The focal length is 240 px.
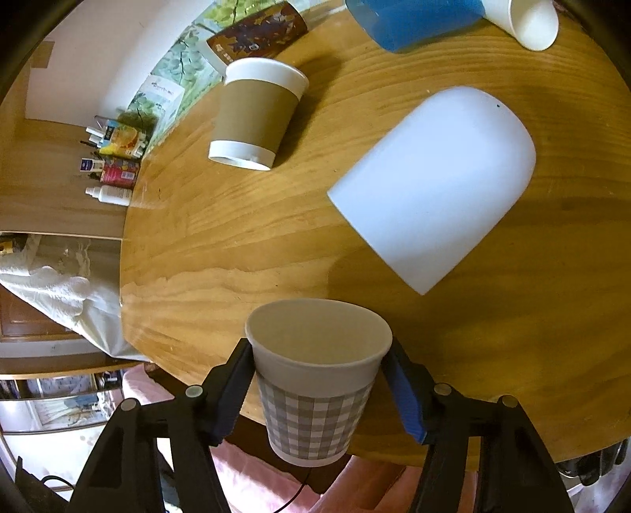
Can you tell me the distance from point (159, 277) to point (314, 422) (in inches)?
12.55

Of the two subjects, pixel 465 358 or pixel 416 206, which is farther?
pixel 465 358

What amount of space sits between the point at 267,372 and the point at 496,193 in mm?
117

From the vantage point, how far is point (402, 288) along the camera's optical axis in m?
0.13

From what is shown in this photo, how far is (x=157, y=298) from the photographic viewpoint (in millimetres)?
307

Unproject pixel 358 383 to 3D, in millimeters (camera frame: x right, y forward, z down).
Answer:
(15, 90, 42)

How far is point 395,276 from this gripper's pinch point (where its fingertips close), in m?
0.06

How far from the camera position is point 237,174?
0.21 meters

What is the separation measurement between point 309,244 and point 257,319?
0.07 metres

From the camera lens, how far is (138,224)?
1.267 ft

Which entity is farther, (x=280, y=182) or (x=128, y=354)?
(x=128, y=354)

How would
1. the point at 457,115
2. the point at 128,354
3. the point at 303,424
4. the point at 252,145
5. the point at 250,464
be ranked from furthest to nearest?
the point at 250,464 → the point at 128,354 → the point at 252,145 → the point at 303,424 → the point at 457,115

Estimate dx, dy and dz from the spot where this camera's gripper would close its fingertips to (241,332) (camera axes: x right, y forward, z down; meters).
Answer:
(-0.069, 0.072, 0.010)

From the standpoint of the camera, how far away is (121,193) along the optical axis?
0.42 metres

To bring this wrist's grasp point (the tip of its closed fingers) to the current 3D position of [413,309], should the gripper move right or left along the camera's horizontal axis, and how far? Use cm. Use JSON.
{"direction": "right", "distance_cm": 5.1}

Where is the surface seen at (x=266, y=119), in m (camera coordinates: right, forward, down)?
(-0.036, 0.140, -0.109)

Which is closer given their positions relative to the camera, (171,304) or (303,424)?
(303,424)

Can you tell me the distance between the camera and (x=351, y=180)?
0.10 meters

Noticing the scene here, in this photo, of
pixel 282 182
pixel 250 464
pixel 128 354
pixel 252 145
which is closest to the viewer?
pixel 252 145

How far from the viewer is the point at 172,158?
0.31m

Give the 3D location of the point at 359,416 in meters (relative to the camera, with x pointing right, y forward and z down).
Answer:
(0.020, 0.109, 0.070)

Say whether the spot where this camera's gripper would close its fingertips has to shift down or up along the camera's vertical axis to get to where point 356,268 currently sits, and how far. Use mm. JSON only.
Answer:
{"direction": "up", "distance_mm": 42}

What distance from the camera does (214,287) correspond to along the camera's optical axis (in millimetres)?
224

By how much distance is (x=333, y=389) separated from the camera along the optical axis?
0.284ft

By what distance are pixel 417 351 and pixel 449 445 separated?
0.08 m

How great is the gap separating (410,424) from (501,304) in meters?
0.08
